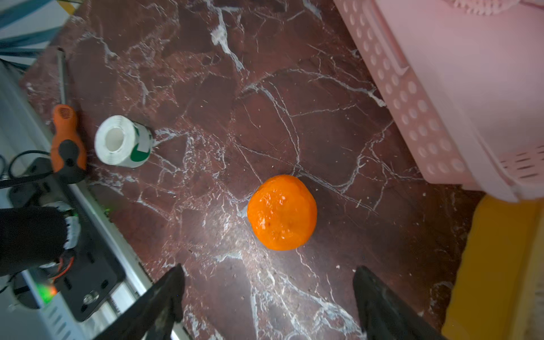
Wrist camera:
Suppose the image is a map with north at the bottom. Is the orange at (282, 207) north of the white tape roll?
A. yes
B. no
=> A
To help a person at the camera spot the white tape roll, should I tell them it's left or right of the orange at (282, 207)?
A. right
B. left
=> B
Which edge should a side-to-side scan start from, left or right, if the white tape roll is meant to come ahead of the orange at (282, 207)?
A. left
B. right
=> A
